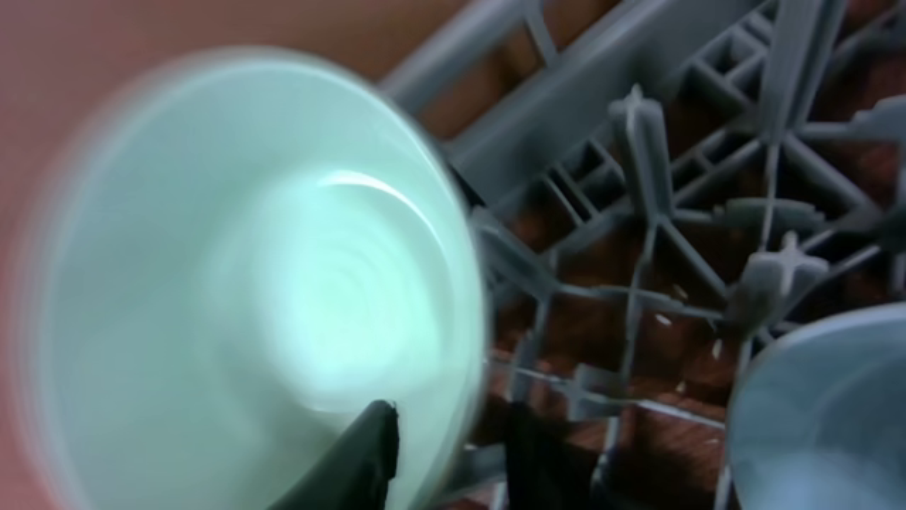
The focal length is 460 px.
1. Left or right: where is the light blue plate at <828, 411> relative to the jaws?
right
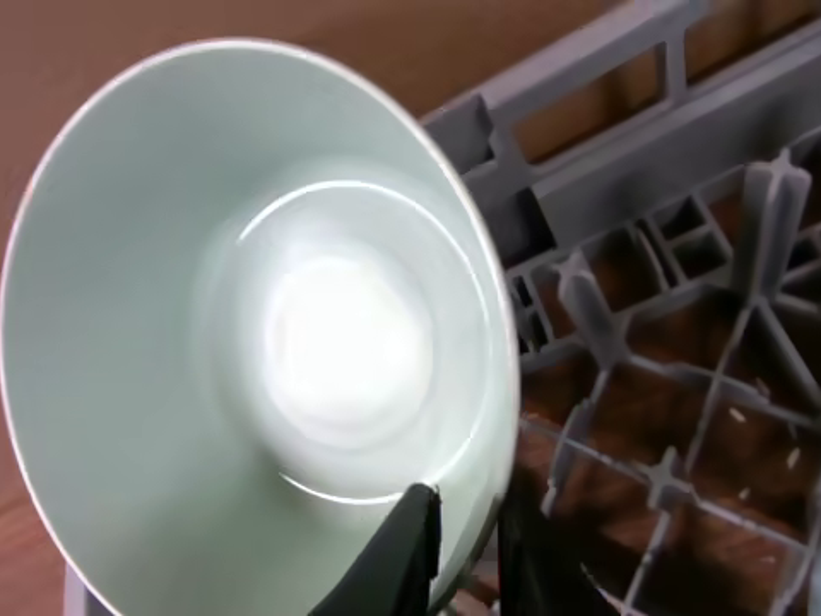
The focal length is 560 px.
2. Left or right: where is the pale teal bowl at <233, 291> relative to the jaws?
left
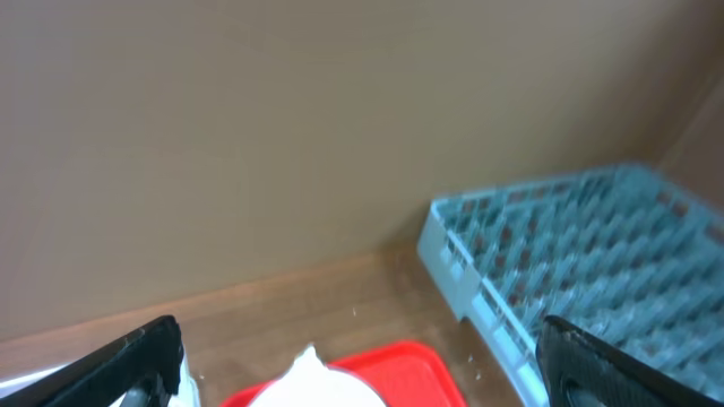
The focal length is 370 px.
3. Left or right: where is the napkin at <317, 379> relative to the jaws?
left
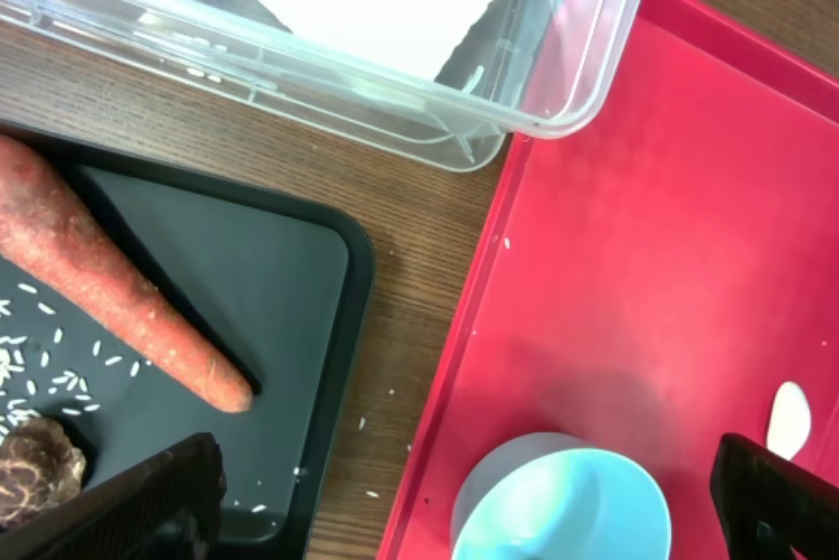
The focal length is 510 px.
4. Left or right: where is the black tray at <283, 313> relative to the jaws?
left
